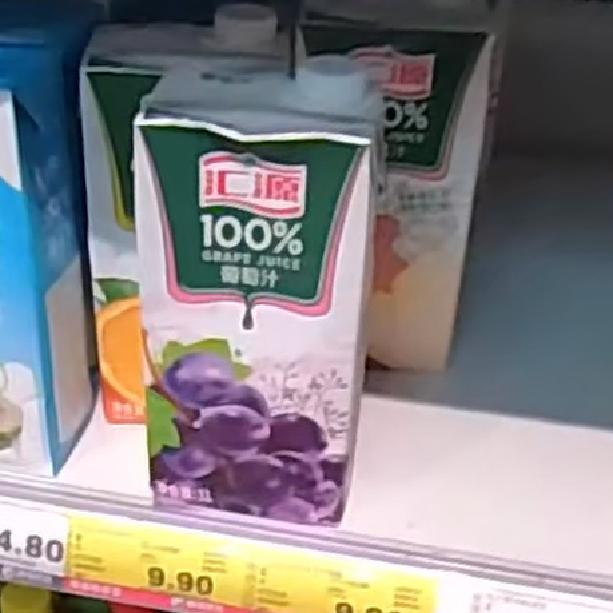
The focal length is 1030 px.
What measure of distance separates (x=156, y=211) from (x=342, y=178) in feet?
0.243

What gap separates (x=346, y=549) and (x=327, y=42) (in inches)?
9.33

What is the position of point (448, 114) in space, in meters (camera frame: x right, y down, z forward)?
(0.069, -0.093, 0.511)

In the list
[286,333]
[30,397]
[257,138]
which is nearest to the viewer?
[257,138]

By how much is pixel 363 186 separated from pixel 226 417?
0.125 meters

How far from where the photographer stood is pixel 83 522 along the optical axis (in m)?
0.488

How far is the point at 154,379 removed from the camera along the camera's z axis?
1.469 feet

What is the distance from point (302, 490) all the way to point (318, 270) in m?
0.114

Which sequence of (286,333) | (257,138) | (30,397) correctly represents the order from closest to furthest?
(257,138), (286,333), (30,397)

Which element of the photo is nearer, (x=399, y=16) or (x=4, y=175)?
(x=4, y=175)

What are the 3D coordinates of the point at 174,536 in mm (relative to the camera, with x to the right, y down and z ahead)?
(-62, 108, 481)

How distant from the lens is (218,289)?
0.425m

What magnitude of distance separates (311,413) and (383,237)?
13.8 centimetres

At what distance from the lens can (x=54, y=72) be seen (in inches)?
17.53

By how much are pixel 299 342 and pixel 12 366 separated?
137 millimetres

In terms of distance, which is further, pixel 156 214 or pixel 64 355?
pixel 64 355

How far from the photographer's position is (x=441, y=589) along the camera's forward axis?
1.522 feet

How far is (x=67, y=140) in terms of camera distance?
46.4cm

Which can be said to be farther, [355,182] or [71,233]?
[71,233]

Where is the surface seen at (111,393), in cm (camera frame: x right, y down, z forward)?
(-10.0, 4.4, 52.5)

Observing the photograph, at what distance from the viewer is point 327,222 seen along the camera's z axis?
40.6cm

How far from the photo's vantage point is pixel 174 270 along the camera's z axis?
0.420 meters

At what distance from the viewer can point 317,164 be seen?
39.5 centimetres
